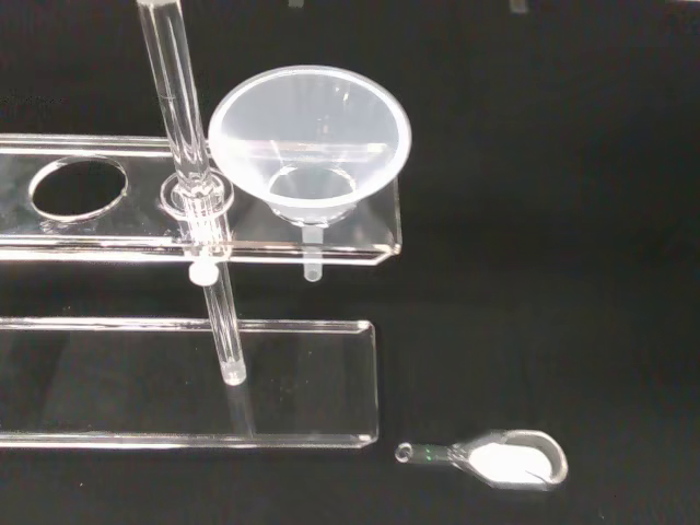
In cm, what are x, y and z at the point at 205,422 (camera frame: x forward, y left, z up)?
(44.7, 9.9, -10.6)

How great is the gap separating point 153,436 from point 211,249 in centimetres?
18.7

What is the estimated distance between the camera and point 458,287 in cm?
53.1

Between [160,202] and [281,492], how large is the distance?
20.3 cm

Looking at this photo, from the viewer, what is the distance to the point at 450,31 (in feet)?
2.529

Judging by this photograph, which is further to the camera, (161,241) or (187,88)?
(161,241)

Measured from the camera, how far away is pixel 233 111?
1.026ft

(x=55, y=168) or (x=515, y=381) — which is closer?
(x=55, y=168)

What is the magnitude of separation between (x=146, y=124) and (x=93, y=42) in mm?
157

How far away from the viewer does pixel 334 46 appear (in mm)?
741

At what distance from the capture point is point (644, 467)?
441mm

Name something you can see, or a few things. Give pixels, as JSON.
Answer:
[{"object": "clear plastic funnel", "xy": [308, 136]}, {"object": "transparent funnel stand", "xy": [109, 219]}]

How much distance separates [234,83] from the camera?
2.262ft

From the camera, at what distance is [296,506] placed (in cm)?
41.4

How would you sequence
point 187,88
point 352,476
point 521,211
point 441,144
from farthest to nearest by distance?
1. point 441,144
2. point 521,211
3. point 352,476
4. point 187,88

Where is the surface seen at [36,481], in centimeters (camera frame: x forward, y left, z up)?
(41.8, 19.6, -13.6)

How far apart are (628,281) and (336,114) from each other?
0.325 metres

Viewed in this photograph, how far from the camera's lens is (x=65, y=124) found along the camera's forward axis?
0.637 m
